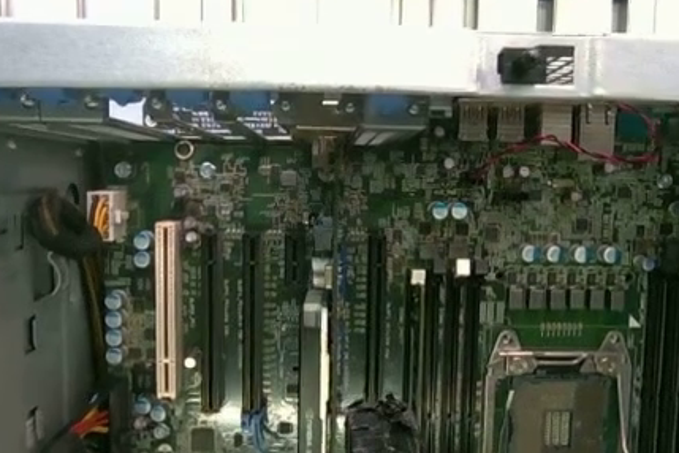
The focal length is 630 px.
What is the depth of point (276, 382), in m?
0.315
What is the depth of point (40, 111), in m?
0.195
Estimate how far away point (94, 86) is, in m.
0.157
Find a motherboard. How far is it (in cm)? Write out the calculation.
Pixel: (456, 271)
Opposite edges: (106, 305), (650, 301)
Span in pixels = √((650 - 106)² + (305 - 301)²) = 544 px
Physical span ≈ 27.3 cm
Depth = focal length × physical span / span in pixels = 630 × 27.3 / 544 = 31.6 cm
